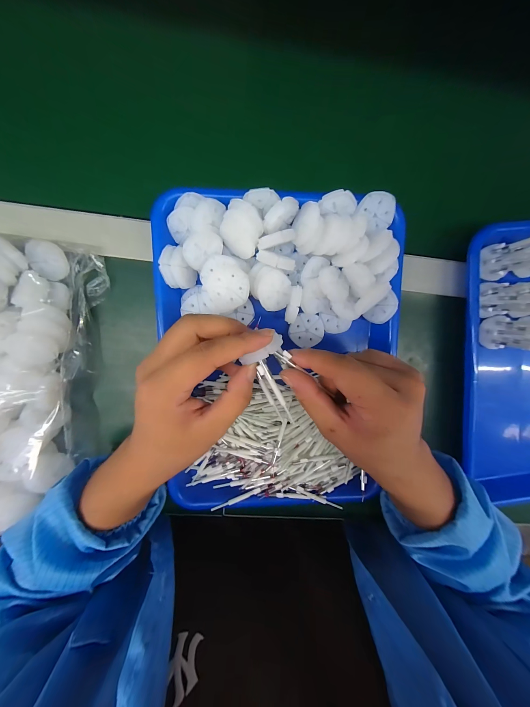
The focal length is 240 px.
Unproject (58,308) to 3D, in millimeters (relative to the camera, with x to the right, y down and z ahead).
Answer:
(-198, -43, 232)

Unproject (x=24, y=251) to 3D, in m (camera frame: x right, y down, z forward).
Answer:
(-0.231, -0.098, 0.232)

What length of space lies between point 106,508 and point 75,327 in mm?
175

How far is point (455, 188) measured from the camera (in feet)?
1.806

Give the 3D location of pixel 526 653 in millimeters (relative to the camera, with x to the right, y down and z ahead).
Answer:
(206, 236, 190)

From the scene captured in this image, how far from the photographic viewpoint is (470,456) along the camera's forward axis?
0.953ft

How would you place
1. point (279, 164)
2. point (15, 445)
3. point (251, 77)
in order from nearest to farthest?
point (15, 445), point (251, 77), point (279, 164)

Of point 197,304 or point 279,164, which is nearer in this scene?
point 197,304

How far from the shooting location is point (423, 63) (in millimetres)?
503

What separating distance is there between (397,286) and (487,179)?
50.9 cm

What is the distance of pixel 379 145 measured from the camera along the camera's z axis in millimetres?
625

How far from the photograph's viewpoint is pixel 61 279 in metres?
0.250

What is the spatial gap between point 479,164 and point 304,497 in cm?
72.4

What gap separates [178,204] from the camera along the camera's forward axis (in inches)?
8.76

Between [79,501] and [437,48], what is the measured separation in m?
0.936

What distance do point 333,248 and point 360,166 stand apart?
2.106ft

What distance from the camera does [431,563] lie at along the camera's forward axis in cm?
23.7

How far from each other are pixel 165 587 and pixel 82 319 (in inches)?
10.29

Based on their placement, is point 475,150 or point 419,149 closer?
point 475,150

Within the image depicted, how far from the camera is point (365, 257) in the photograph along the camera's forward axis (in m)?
0.231

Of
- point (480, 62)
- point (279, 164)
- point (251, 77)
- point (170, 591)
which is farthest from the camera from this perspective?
point (279, 164)

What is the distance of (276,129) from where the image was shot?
665 mm

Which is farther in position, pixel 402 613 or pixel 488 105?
pixel 488 105
